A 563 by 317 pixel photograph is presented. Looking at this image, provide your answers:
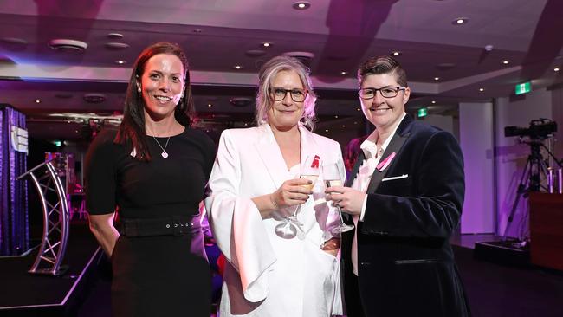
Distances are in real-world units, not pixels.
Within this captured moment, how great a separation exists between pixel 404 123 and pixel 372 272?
1.99 ft

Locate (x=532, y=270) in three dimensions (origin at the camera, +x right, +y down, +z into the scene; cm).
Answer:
(377, 169, 719)

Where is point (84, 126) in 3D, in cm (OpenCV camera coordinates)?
(-580, -93, 1408)

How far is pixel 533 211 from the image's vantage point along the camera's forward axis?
7156 mm

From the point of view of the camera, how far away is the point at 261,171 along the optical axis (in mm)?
1908

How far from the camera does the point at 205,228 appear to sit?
2.29m

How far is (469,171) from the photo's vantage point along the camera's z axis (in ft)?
37.6

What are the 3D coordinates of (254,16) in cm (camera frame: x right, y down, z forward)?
(-33, -172, 582)

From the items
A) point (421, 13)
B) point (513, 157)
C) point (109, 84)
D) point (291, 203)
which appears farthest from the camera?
point (513, 157)

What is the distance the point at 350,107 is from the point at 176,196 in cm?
1085

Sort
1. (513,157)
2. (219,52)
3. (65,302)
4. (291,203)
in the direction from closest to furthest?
(291,203) < (65,302) < (219,52) < (513,157)

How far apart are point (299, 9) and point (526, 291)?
439cm

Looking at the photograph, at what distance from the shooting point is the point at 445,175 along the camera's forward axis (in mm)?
1706

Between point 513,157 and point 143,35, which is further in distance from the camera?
point 513,157

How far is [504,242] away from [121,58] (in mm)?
7171

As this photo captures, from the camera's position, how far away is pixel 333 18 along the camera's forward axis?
5906mm

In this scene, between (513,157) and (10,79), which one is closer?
(10,79)

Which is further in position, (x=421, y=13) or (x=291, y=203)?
(x=421, y=13)

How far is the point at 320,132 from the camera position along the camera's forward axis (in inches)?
527

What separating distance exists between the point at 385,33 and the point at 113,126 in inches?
207

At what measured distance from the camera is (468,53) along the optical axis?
24.8ft

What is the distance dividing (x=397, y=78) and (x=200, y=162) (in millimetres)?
869

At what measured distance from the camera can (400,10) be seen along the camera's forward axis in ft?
18.8
